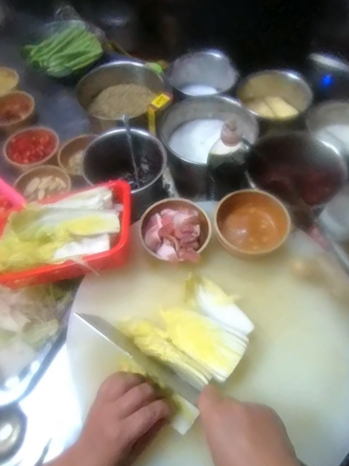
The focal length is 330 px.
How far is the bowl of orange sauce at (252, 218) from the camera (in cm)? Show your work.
Opposite edges: (214, 222), (291, 222)
Physical size ≈ 12.6 cm
Size in the image = 291 - 214 = 77 px
Depth = focal length × physical size / size in the image = 330 × 12.6 / 77 = 54.0 cm
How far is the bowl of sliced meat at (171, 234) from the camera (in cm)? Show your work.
Opposite edges: (138, 230), (212, 230)
Physical size ≈ 11.8 cm
Size in the image = 212 - 138 = 74 px
Depth = focal length × physical size / size in the image = 330 × 11.8 / 74 = 52.6 cm
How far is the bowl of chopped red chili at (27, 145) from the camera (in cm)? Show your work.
Opposite edges: (3, 148), (58, 148)
Physical size ≈ 12.5 cm
Size in the image = 58 - 3 = 55 px
Depth = focal length × physical size / size in the image = 330 × 12.5 / 55 = 75.0 cm
